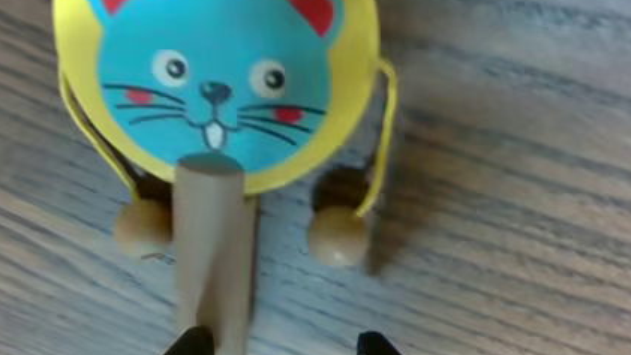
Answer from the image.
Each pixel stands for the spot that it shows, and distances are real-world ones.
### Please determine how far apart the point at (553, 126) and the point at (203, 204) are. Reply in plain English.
A string stretched from the point at (553, 126) to the point at (203, 204) would measure 64 mm.

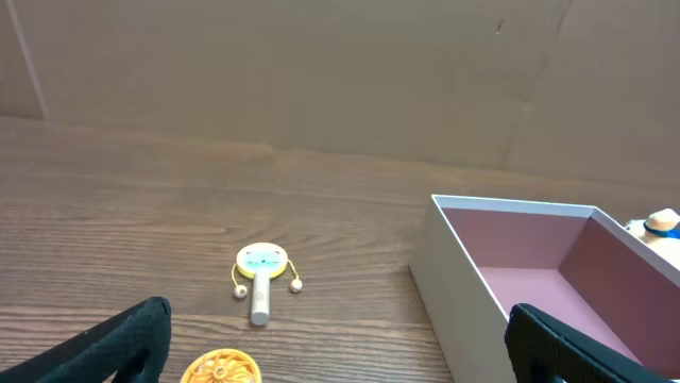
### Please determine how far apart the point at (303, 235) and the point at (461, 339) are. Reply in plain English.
A string stretched from the point at (303, 235) to the point at (461, 339) would measure 206 mm.

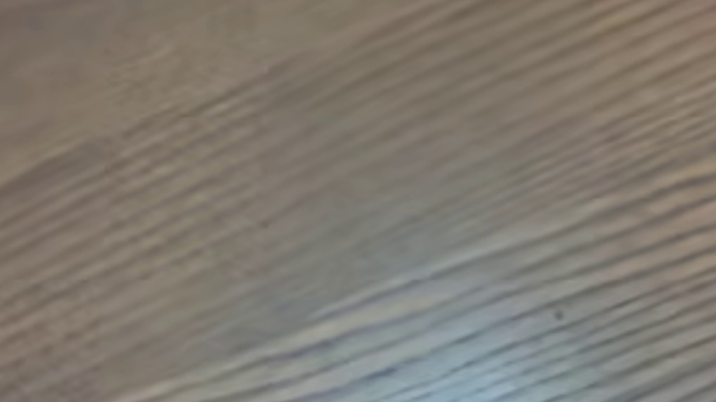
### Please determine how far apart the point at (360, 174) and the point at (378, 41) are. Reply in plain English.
A string stretched from the point at (360, 174) to the point at (378, 41) would measure 67 mm.

